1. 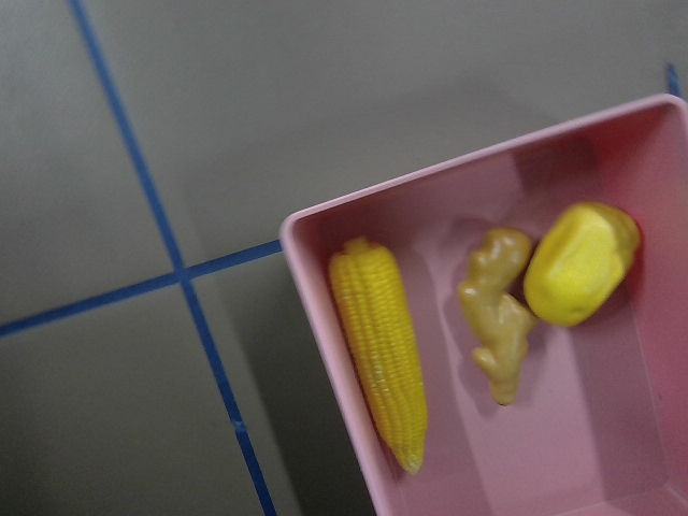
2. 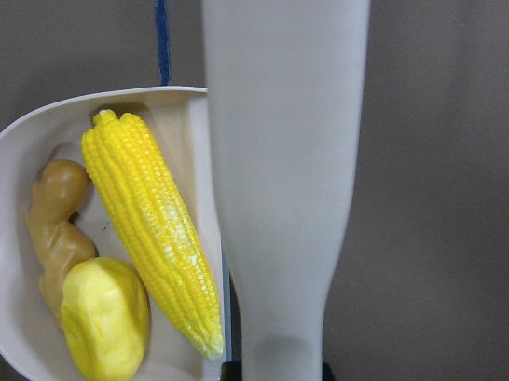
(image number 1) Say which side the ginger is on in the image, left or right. Right.
